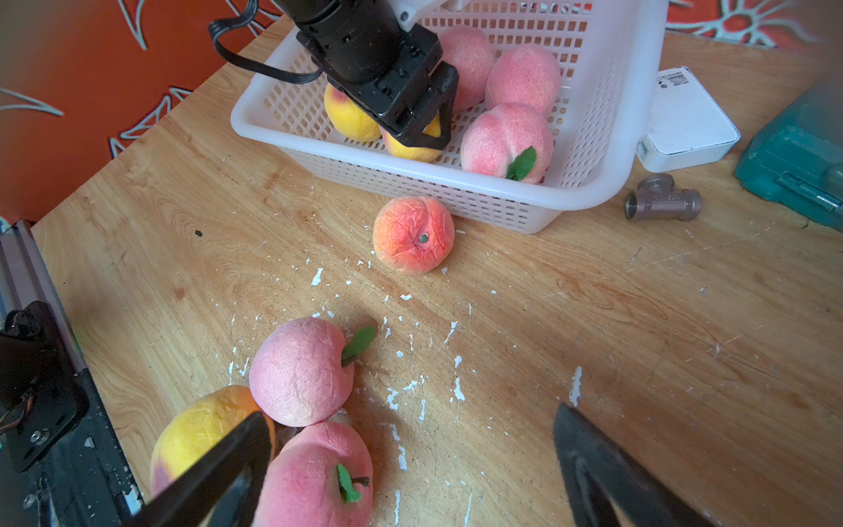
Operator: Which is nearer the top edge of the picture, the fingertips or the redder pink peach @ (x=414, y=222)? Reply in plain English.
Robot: The redder pink peach @ (x=414, y=222) is nearer the top of the picture than the fingertips.
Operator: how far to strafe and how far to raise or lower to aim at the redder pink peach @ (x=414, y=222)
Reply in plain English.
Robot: The in-plane displacement between the gripper axis and the redder pink peach @ (x=414, y=222) amounts to 0.1cm to the left and 0.4cm up.
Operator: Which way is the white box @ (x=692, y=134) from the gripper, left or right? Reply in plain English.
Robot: Measured against the claw, the white box @ (x=692, y=134) lies right.
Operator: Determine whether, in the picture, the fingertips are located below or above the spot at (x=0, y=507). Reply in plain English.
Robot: The fingertips appear above the spot at (x=0, y=507) in the picture.
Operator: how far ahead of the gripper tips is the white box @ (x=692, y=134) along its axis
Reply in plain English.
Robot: The gripper's remaining advance to be level with the white box @ (x=692, y=134) is 23.0cm.
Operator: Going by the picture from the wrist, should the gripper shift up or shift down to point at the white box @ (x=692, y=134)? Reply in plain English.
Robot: To aim directly at the white box @ (x=692, y=134), the end effector must shift, in its own camera frame, up.
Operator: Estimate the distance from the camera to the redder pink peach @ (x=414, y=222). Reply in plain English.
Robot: From the lens, the redder pink peach @ (x=414, y=222) is about 24.1cm away.
